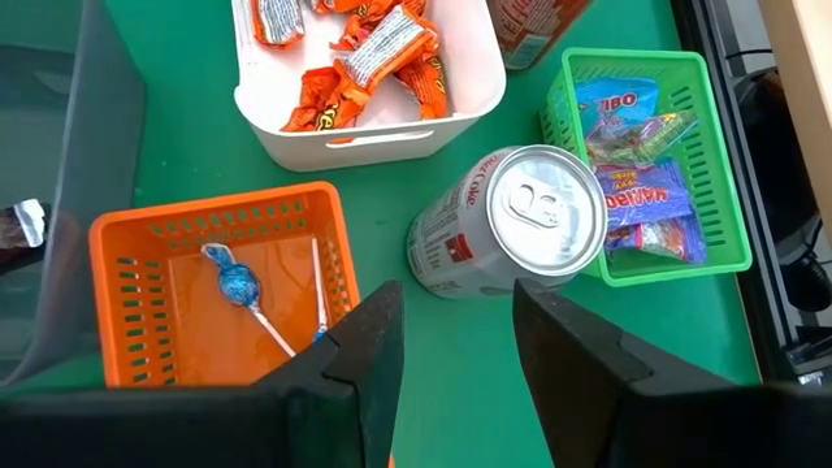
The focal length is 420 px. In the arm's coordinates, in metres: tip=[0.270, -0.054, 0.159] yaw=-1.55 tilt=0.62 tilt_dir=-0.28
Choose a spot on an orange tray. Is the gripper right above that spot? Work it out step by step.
Orange tray: at (183, 338)
Going straight down, the gripper lands at: (376, 319)
Offset right in the image ≈ -0.109 m
Offset up in the image ≈ -0.012 m
Image right, in the arm's axes = (cos(yaw), sin(yaw)) = (cos(-1.55), sin(-1.55)) = (0.021, -1.000)
Image up, in the arm's axes = (-sin(yaw), cos(yaw)) = (1.000, 0.021)
Move = offset right × image right + offset up × image up = -0.109 × (0.021, -1.000) + (-0.012) × (1.000, 0.021) = (-0.014, 0.109) m
Goal = tip + move = (0.270, -0.054) + (-0.014, 0.109) = (0.256, 0.055) m
Length of the move = √((-0.014)² + 0.109²) = 0.110 m
Lined up (within 0.02 m)? 0.110 ≥ 0.02, so no
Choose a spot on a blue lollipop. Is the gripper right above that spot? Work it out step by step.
Blue lollipop: at (238, 280)
Going straight down, the gripper lands at: (376, 319)
Offset right in the image ≈ -0.080 m
Offset up in the image ≈ 0.020 m
Image right, in the arm's axes = (cos(yaw), sin(yaw)) = (cos(-1.55), sin(-1.55)) = (0.021, -1.000)
Image up, in the arm's axes = (-sin(yaw), cos(yaw)) = (1.000, 0.021)
Move = offset right × image right + offset up × image up = -0.080 × (0.021, -1.000) + 0.020 × (1.000, 0.021) = (0.018, 0.080) m
Goal = tip + move = (0.270, -0.054) + (0.018, 0.080) = (0.288, 0.026) m
Length of the move = √(0.018² + 0.080²) = 0.082 m
Lined up (within 0.02 m)? 0.082 ≥ 0.02, so no
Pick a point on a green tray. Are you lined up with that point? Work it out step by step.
Green tray: at (677, 69)
Going straight down, the gripper lands at: (376, 319)
Offset right in the image ≈ 0.203 m
Offset up in the image ≈ 0.174 m
Image right, in the arm's axes = (cos(yaw), sin(yaw)) = (cos(-1.55), sin(-1.55)) = (0.021, -1.000)
Image up, in the arm's axes = (-sin(yaw), cos(yaw)) = (1.000, 0.021)
Move = offset right × image right + offset up × image up = 0.203 × (0.021, -1.000) + 0.174 × (1.000, 0.021) = (0.178, -0.199) m
Goal = tip + move = (0.270, -0.054) + (0.178, -0.199) = (0.448, -0.253) m
Length of the move = √(0.178² + (-0.199)²) = 0.267 m
Lined up (within 0.02 m)? 0.267 ≥ 0.02, so no
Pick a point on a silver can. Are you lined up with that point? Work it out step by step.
Silver can: at (512, 226)
Going straight down, the gripper lands at: (376, 319)
Offset right in the image ≈ 0.037 m
Offset up in the image ≈ 0.032 m
Image right, in the arm's axes = (cos(yaw), sin(yaw)) = (cos(-1.55), sin(-1.55)) = (0.021, -1.000)
Image up, in the arm's axes = (-sin(yaw), cos(yaw)) = (1.000, 0.021)
Move = offset right × image right + offset up × image up = 0.037 × (0.021, -1.000) + 0.032 × (1.000, 0.021) = (0.033, -0.036) m
Goal = tip + move = (0.270, -0.054) + (0.033, -0.036) = (0.303, -0.090) m
Length of the move = √(0.033² + (-0.036)²) = 0.049 m
Lined up (within 0.02 m)? 0.049 ≥ 0.02, so no
